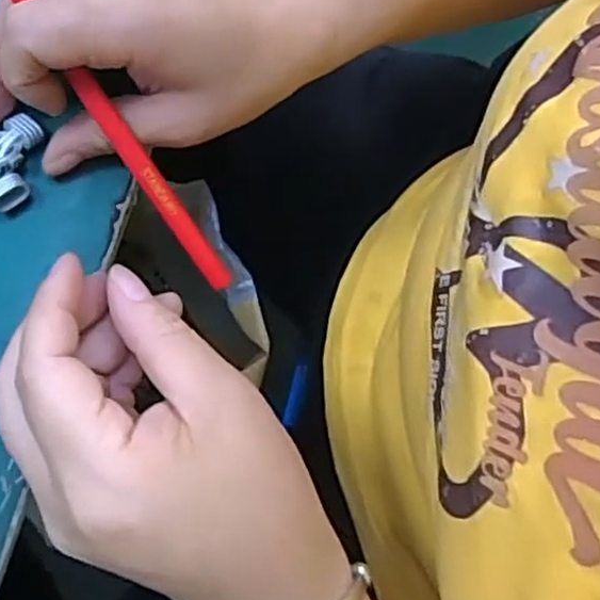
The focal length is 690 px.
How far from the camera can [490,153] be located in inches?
9.59

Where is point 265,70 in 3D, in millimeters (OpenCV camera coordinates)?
(-12, -80, 234)

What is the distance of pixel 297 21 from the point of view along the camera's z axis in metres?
0.237

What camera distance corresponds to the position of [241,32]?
0.727 ft

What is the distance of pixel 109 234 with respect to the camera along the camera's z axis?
257 mm

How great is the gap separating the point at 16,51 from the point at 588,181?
0.553ft

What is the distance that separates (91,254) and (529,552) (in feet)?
0.526

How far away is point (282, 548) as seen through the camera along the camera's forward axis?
20.4 cm

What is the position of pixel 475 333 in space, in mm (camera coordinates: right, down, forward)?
(48, 7, 226)

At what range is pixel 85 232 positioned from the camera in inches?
10.02

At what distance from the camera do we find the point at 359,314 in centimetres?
37.0

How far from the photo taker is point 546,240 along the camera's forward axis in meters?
0.219

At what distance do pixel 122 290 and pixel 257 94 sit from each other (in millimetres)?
83

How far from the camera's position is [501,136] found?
0.241 meters

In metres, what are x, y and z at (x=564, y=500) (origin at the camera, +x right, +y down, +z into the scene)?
(0.058, 0.044, 0.193)
